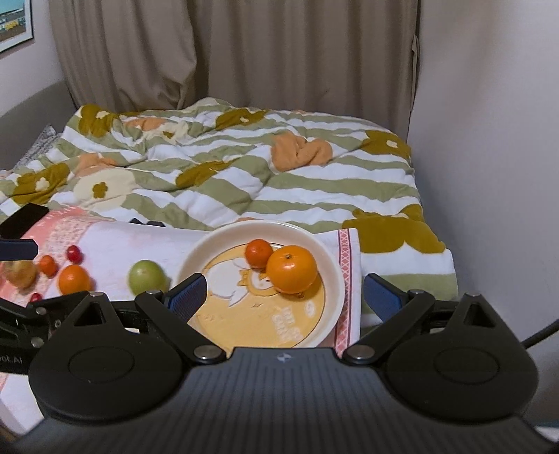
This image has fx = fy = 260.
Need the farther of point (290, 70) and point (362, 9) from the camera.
point (290, 70)
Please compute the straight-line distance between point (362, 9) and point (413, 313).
about 53.4 in
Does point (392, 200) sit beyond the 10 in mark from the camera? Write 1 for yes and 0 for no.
1
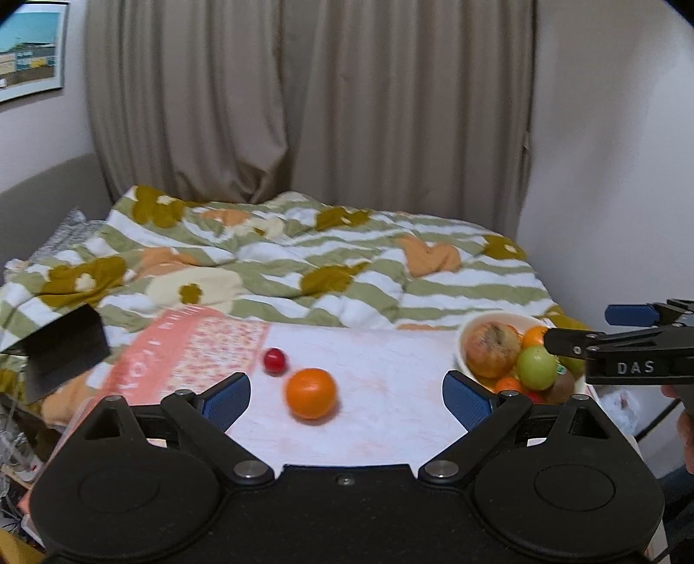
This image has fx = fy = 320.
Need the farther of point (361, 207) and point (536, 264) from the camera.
point (361, 207)
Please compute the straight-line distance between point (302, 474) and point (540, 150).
about 58.1 in
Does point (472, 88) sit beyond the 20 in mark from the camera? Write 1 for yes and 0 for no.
1
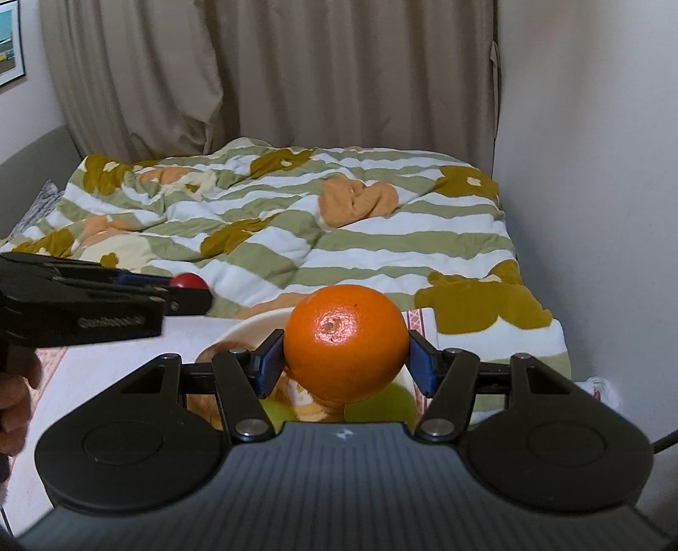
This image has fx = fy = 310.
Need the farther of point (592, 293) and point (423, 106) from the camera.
point (423, 106)
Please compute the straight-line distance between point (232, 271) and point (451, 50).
about 44.0 in
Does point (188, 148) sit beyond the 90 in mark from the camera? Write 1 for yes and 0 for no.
0
